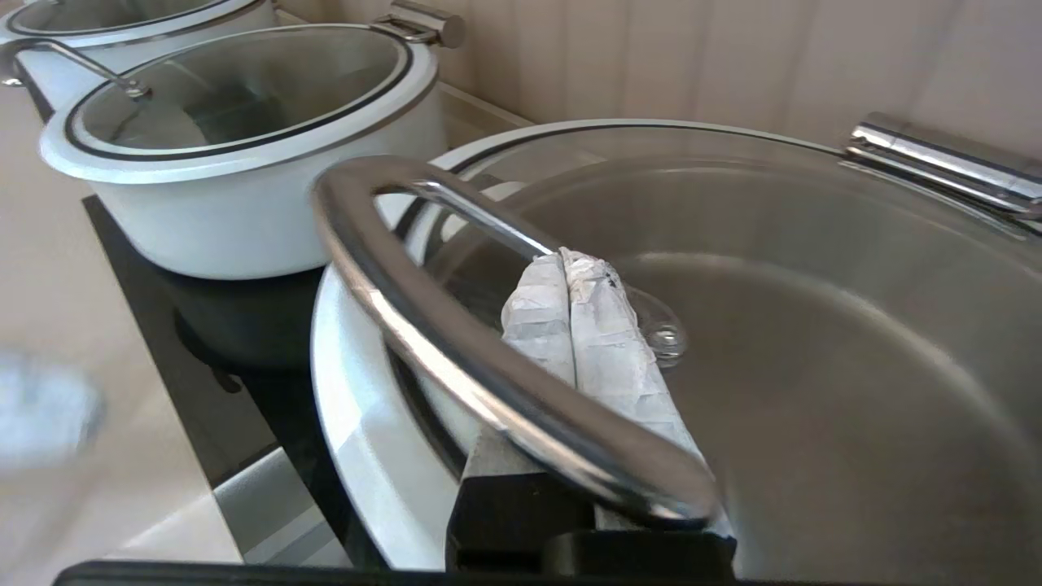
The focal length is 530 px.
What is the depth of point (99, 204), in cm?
55.7
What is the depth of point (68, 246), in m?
0.502
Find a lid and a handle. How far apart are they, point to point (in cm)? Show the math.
Lid: at (237, 98), depth ≈ 54.8 cm
Handle: at (132, 86), depth ≈ 42.8 cm
Offset across the image ≈ 4.1 cm
Depth offset = 54.8 − 42.8 = 12.0 cm
Straight-line distance = √(offset across the image² + depth offset²) = √(4.1² + 12.0²) = 12.7 cm
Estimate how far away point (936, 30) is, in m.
0.286
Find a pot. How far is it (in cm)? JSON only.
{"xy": [132, 31], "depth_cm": 68.2}
